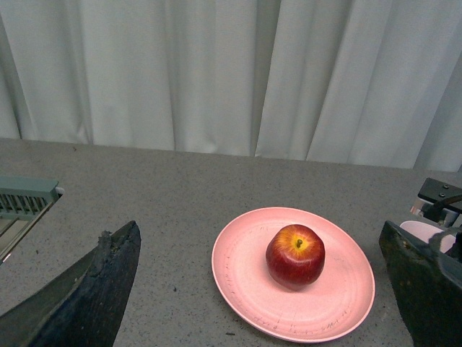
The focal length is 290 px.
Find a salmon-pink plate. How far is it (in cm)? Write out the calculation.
Location: (321, 312)
Opposite edges: (214, 248), (373, 301)
Span in the image = √((373 − 214)² + (301 − 248)²) = 168 px
True span ≈ 22.3 cm
Depth = focal length × true span ÷ span in the image = 290 × 22.3 ÷ 168 = 38.5 cm
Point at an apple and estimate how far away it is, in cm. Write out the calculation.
Location: (296, 252)
Opposite edges: (274, 278), (317, 235)
Span in the image = √((317 − 274)² + (278 − 235)²) = 61 px
True span ≈ 8.2 cm
Depth = focal length × true span ÷ span in the image = 290 × 8.2 ÷ 61 = 39.0 cm
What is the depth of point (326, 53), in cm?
59.1
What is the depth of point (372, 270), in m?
0.441
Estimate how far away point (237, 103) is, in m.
0.658
